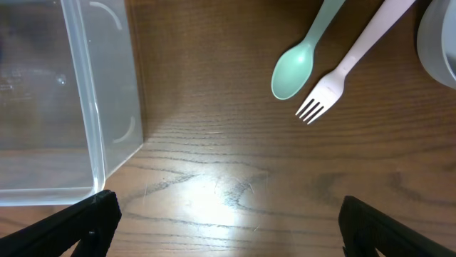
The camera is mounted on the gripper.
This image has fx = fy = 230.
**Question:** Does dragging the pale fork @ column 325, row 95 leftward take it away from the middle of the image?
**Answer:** no

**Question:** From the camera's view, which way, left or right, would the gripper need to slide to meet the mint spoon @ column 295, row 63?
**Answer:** right

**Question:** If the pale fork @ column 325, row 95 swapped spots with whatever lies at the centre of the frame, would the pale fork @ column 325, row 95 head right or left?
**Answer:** left

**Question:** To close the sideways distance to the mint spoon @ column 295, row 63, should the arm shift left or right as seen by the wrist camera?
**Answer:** right

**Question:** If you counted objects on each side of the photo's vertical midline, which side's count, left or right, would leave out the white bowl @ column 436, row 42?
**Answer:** left

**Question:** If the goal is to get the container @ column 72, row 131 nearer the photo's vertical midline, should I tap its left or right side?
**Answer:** left

